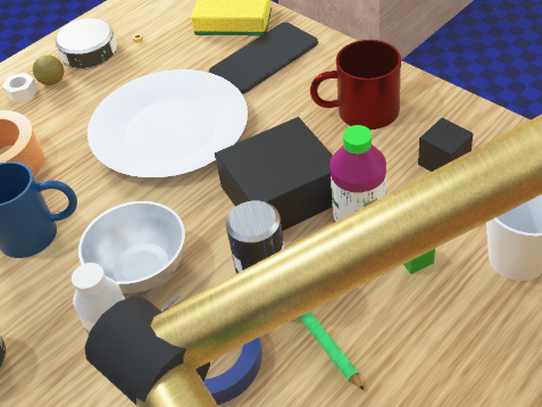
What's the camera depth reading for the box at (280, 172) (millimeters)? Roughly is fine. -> 896
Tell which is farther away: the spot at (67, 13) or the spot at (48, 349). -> spot at (67, 13)
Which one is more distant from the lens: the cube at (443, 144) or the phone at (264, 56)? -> phone
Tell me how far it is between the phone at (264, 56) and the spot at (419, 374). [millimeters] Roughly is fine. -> 548
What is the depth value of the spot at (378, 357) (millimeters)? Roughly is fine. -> 791
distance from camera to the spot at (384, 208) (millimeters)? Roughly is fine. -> 495
